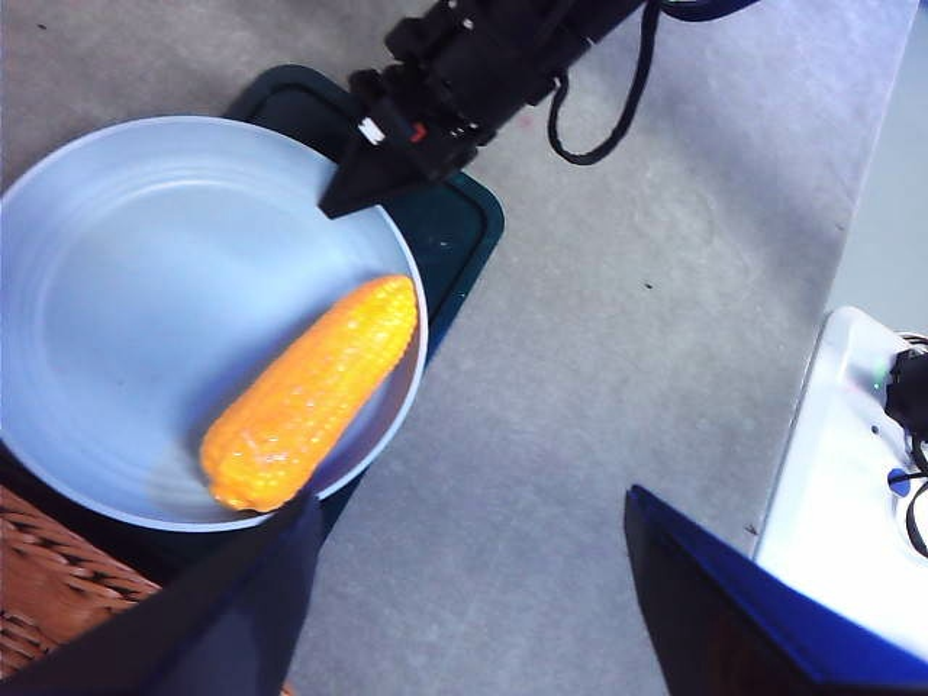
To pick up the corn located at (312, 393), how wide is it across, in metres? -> 0.045
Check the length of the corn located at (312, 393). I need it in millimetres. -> 131
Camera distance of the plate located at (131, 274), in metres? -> 0.325
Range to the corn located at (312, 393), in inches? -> 11.8
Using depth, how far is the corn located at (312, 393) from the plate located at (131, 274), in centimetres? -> 11.4
